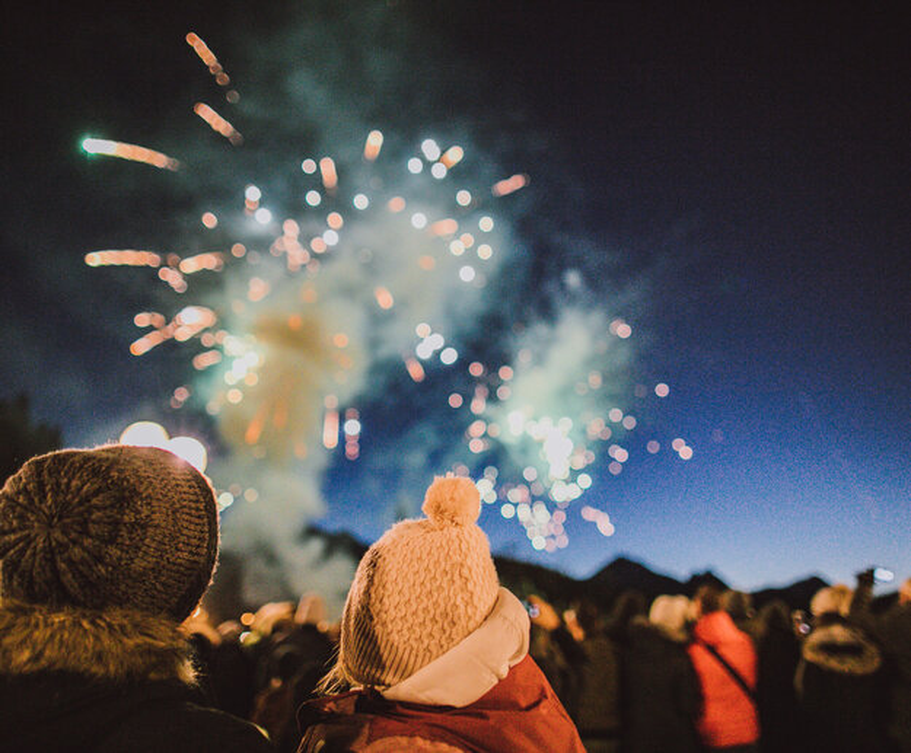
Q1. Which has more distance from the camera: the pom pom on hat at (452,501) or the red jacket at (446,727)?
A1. The pom pom on hat.

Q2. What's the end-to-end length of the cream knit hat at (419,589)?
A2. 12.4 in.

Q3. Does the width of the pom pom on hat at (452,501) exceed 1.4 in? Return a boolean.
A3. True

